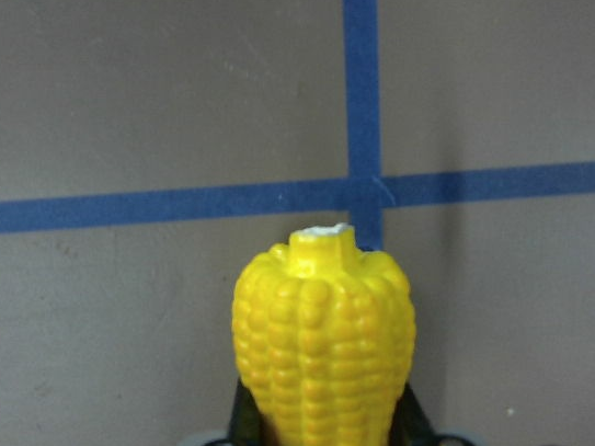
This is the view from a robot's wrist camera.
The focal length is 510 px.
farther item, pixel <352, 346> vs pixel <576, 49>:
pixel <576, 49>
estimated depth of pixel <541, 8>:
6 inches
pixel <117, 232> range from camera:
6 inches
est. distance pixel <576, 49> to pixel <117, 232>:
6 inches
